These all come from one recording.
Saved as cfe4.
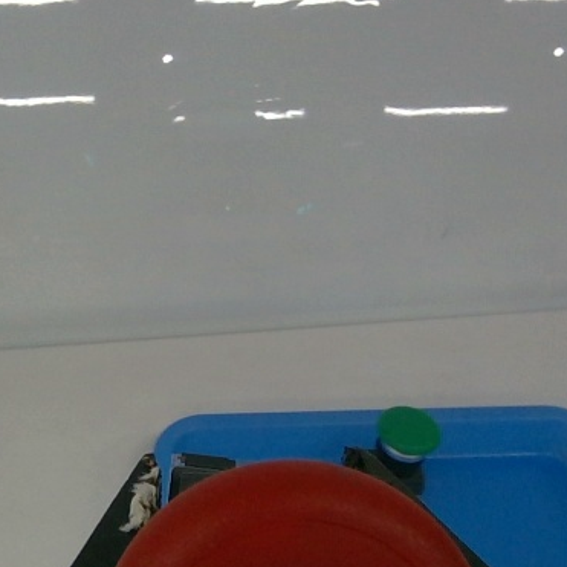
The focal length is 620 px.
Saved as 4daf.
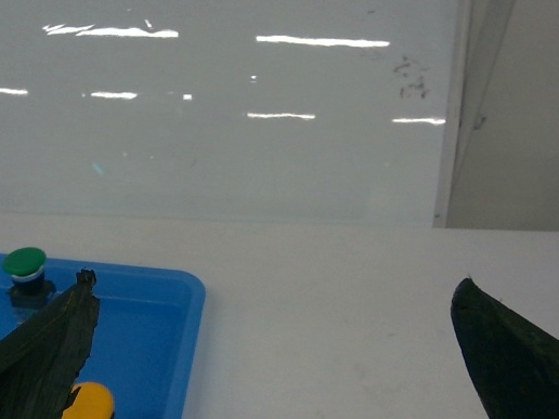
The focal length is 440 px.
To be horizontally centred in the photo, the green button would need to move right.
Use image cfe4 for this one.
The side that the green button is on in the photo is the right.
